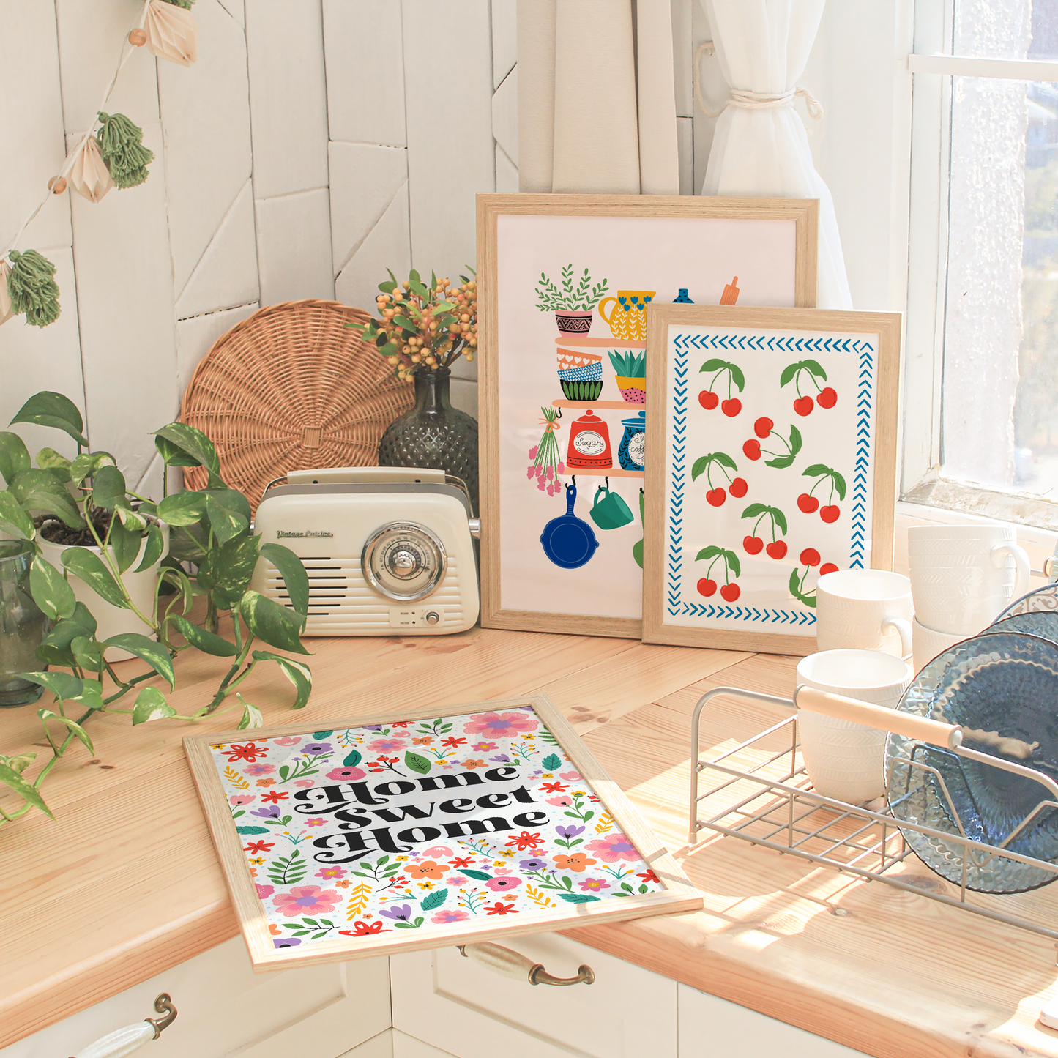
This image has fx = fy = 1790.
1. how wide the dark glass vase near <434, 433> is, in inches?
To fit around the dark glass vase near <434, 433>, the fingers should spread 4 in.
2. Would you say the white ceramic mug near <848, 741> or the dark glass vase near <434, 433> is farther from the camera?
Given the white ceramic mug near <848, 741> and the dark glass vase near <434, 433>, the farther one from the lens is the dark glass vase.
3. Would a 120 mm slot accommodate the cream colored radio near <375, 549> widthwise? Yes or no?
No
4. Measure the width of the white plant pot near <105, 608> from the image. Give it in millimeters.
The white plant pot near <105, 608> is roughly 143 mm across.
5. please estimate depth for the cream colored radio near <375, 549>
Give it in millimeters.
In this image, the depth of the cream colored radio near <375, 549> is roughly 1787 mm.
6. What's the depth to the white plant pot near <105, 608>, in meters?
Seen from the camera, the white plant pot near <105, 608> lies at a depth of 1.71 m.
